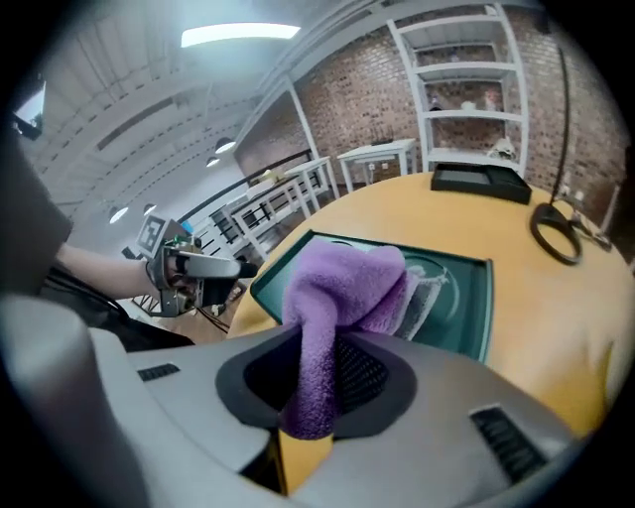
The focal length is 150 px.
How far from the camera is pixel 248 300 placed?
29.3 cm

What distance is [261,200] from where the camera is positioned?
4.431 ft

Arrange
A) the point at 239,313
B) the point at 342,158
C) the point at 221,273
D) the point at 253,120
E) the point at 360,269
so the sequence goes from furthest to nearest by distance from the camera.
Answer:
the point at 253,120 → the point at 342,158 → the point at 239,313 → the point at 221,273 → the point at 360,269

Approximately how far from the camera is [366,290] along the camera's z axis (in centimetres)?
9.9

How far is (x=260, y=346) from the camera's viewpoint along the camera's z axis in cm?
6.2

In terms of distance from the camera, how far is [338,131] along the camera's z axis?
221.0 centimetres

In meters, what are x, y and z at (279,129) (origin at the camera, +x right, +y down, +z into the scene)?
(-0.951, -2.965, 3.019)

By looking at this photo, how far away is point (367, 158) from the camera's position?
1.487 metres

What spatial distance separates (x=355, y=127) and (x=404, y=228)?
260.2 cm

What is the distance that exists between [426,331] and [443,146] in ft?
7.656

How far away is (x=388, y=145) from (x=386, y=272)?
187.5 centimetres

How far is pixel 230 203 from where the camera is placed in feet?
4.264

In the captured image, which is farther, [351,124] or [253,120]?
[253,120]

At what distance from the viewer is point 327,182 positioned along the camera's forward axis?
10.640 ft

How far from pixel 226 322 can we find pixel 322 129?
333.1 centimetres

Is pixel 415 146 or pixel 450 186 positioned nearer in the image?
pixel 450 186

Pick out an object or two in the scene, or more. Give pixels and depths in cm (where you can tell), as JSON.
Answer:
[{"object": "tray", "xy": [457, 298]}, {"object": "cloth", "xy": [346, 283], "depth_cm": 9.7}]

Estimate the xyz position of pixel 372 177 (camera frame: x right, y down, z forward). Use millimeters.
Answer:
(941, -1274, 2363)
